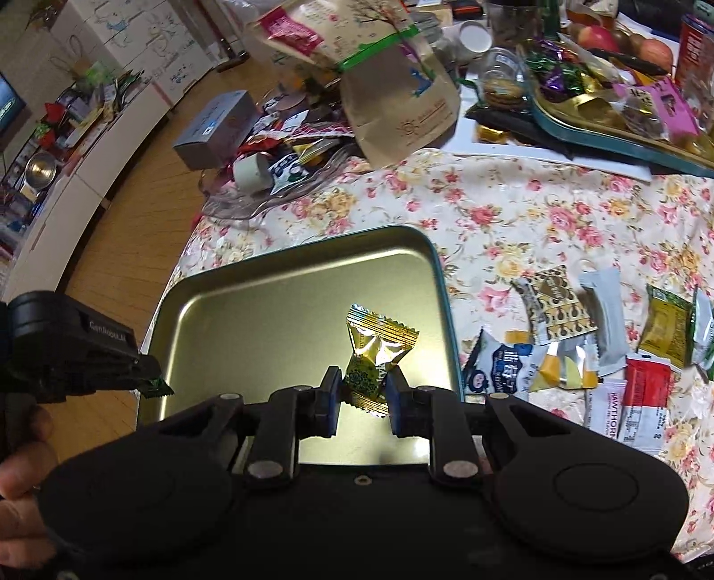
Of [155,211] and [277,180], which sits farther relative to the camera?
[155,211]

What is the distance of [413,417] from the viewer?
94 mm

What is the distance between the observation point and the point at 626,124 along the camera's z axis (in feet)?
0.731

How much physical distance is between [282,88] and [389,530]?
0.596 meters

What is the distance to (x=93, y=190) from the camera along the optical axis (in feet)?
4.118

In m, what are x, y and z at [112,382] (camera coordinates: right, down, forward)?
(-0.147, 0.052, 0.147)

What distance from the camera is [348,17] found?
0.269 metres

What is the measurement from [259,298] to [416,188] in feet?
0.648

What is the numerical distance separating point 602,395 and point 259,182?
41.2 centimetres

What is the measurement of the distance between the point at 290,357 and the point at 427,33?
1.362 ft

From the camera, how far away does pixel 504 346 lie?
22.1cm

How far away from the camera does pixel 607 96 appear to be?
230 mm

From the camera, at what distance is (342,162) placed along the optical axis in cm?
36.7

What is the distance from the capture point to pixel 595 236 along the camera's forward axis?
0.839ft

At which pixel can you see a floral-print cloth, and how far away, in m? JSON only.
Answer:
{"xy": [512, 214], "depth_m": 0.293}

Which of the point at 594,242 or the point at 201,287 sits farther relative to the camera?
the point at 201,287

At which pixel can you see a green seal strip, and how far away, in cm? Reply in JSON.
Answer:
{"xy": [379, 47], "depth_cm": 28.8}

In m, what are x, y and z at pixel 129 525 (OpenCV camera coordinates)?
(-0.037, 0.037, 0.033)

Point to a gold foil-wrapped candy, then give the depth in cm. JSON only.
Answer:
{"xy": [377, 352], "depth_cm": 13.7}
